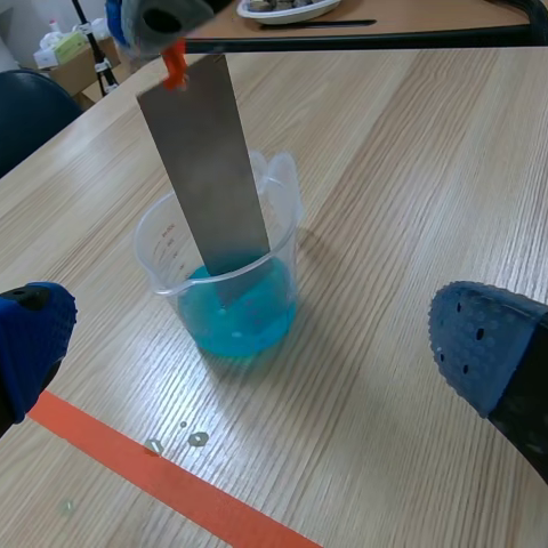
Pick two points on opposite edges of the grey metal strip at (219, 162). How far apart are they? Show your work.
Real size ≈ 4.0 cm
Opposite edges: (170, 182), (247, 152)
Apparent size = √((247 − 170)² + (182 − 152)²) = 83 px
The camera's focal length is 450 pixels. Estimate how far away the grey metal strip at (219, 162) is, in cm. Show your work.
Depth = focal length × real size ÷ apparent size = 450 × 4.0 ÷ 83 = 21.7 cm
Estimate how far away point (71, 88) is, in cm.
196.0
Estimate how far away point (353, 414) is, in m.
0.246
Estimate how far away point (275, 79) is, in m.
0.558
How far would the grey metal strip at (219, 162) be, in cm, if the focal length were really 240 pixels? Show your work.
Depth = focal length × real size ÷ apparent size = 240 × 4.0 ÷ 83 = 11.6 cm
